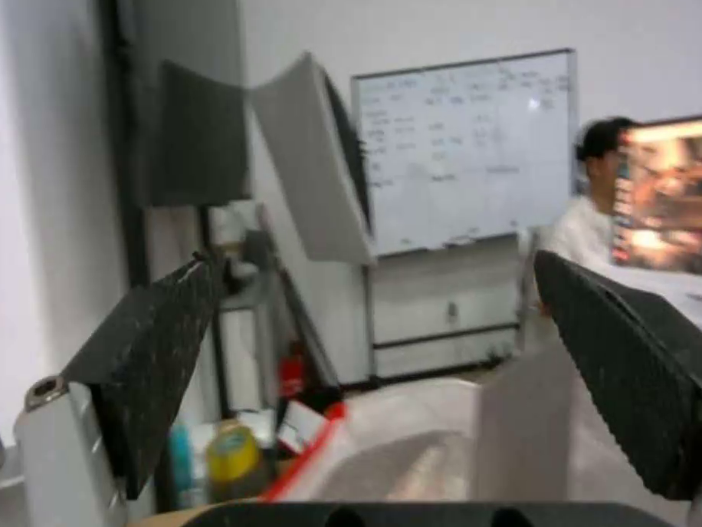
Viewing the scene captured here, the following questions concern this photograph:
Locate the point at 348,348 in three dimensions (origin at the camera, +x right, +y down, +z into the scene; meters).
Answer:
(-0.022, 0.507, 2.976)

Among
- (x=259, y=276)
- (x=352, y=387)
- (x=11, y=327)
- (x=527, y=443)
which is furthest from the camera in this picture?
(x=352, y=387)

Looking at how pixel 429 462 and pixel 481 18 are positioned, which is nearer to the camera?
pixel 429 462

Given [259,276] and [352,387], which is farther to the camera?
[352,387]

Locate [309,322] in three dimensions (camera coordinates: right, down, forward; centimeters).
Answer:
(-31.4, 33.1, 280.3)

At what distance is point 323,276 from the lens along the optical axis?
9.495 ft

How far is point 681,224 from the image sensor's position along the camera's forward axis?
1001mm

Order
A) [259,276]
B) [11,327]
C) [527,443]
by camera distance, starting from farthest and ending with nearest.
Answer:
[259,276] → [11,327] → [527,443]

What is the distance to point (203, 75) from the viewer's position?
0.95 metres

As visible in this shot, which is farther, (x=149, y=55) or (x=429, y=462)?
(x=149, y=55)

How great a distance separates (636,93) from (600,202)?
1640mm

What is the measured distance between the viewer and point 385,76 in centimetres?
252.9

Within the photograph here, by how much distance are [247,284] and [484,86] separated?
1.91 meters

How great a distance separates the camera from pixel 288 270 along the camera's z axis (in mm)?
2844

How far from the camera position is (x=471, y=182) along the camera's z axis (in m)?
2.70

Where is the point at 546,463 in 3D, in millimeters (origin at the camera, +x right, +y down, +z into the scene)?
(145, 111, 275)

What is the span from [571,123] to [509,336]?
129.5 centimetres

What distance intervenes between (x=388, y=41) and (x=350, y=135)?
1.29 meters

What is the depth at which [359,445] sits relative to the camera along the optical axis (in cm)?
25.8

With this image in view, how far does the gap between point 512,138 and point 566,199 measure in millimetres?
570

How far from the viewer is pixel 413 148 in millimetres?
2613

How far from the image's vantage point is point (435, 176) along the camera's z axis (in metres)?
2.66

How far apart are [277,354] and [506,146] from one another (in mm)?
1998
